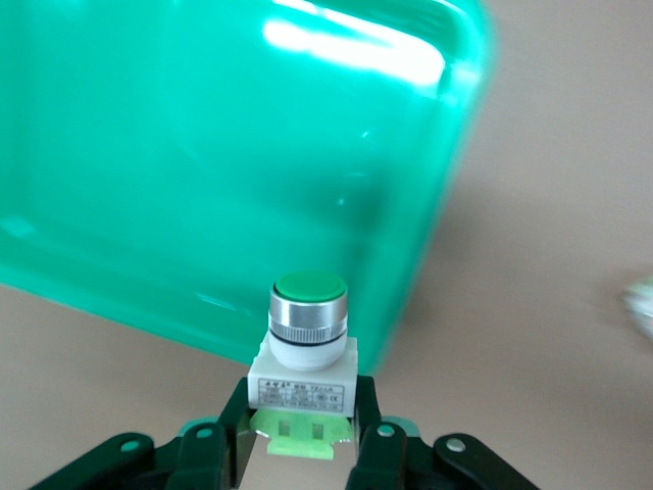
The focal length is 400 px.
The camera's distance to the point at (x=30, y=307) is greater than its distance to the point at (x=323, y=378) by 199 millimetres.
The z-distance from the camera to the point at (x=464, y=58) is 213 millimetres.
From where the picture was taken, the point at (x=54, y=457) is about 386 millimetres away.
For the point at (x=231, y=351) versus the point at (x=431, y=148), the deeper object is the point at (x=231, y=351).
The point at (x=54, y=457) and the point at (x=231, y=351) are 261 millimetres apart.
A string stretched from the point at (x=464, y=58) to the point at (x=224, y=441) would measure 215 millimetres.
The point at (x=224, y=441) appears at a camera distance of 113 millimetres.
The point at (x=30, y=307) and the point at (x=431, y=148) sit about 347 millimetres from each other.
